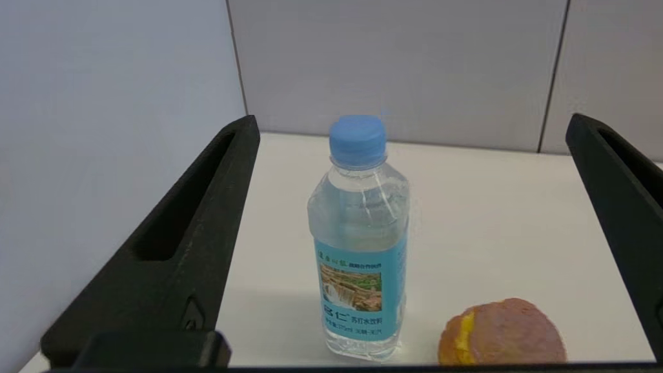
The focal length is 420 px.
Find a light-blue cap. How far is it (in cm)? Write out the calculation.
Pixel: (356, 131)
Edges: (329, 142), (385, 142)
Apparent span = 385 - 329 = 56 px
Real span ≈ 3.1 cm
Depth = focal length × real span / apparent span = 420 × 3.1 / 56 = 23.2 cm
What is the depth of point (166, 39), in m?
0.412
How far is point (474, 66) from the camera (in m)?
0.504
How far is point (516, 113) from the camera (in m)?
0.525
